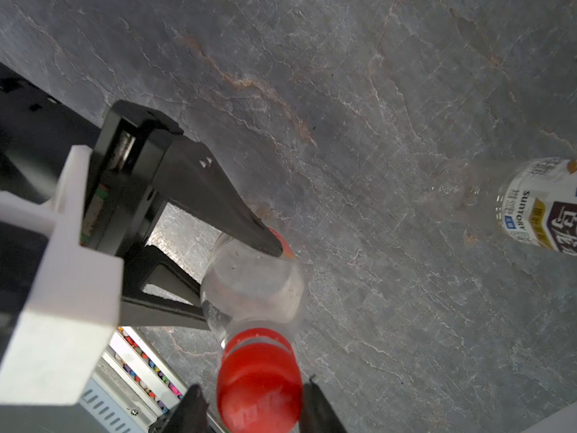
Relative to my fingertips, how far to the side is the short bottle seen at column 573, row 207?
[1] 203 mm left [2] 203 mm right
Answer: [2] 203 mm right
In this camera frame, is the short bottle seen at column 573, row 207 above or below where the gripper is pointing, i.e. should it move up or down?
[1] down [2] up
Answer: [2] up
How far away from the fingertips is the shorter bottle seen at column 250, row 409? A rough figure will do.
Answer: 8 mm
